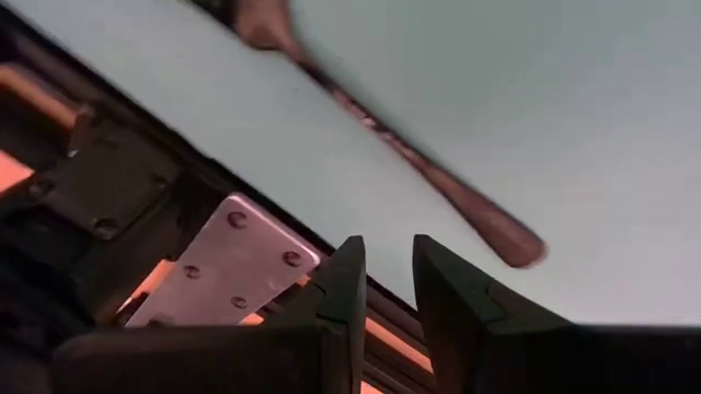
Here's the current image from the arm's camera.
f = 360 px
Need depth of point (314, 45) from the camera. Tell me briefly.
It's roughly 12.9 centimetres from the lens.

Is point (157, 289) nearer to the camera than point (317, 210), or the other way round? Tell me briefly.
That would be point (317, 210).

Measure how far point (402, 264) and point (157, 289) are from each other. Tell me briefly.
My estimate is 14.4 centimetres.

